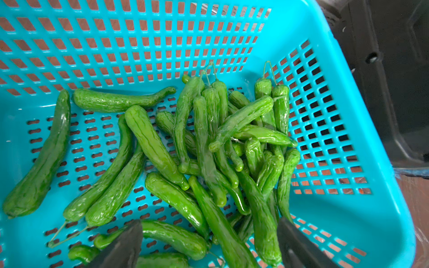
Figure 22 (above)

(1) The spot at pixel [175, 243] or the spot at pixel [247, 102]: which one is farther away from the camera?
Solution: the spot at pixel [247, 102]
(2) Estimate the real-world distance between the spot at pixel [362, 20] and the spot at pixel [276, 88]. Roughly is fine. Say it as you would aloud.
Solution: one hundred twenty-three millimetres
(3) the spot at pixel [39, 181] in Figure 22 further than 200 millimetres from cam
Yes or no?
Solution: no
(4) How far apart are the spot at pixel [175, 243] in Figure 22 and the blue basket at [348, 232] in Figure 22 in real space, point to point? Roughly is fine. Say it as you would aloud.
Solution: one hundred seventy millimetres
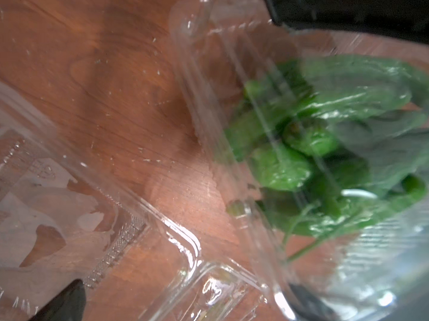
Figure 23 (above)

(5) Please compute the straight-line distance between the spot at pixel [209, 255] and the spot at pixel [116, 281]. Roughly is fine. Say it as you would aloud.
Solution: eighty-four millimetres
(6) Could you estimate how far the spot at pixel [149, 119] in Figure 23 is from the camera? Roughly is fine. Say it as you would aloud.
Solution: one hundred thirty-six millimetres
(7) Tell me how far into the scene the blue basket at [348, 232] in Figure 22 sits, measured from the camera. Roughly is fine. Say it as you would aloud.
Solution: one hundred forty-eight millimetres
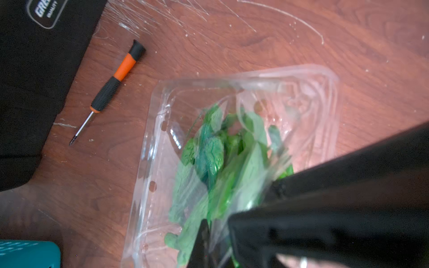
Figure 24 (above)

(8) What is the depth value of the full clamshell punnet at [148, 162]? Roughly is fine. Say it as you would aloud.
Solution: one hundred eighty-five millimetres
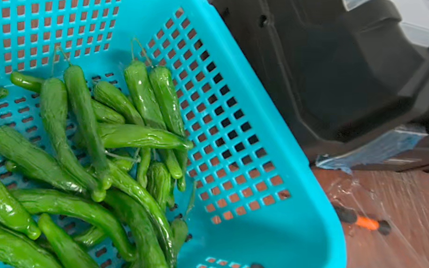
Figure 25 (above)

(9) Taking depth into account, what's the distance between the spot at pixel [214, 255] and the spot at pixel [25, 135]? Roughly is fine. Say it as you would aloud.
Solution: one hundred seventy-seven millimetres
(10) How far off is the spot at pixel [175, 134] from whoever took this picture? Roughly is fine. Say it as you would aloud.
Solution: two hundred sixty-one millimetres
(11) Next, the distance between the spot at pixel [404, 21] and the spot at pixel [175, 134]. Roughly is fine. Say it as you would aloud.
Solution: one hundred seventy millimetres
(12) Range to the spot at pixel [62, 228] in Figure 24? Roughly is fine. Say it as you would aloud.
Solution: one hundred eighty-nine millimetres
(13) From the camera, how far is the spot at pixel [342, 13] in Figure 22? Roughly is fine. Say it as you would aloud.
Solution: two hundred millimetres
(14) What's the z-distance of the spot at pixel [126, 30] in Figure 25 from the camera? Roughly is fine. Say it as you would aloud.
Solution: two hundred seventy-seven millimetres
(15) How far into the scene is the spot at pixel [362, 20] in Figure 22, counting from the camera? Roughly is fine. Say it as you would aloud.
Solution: one hundred seventy-five millimetres
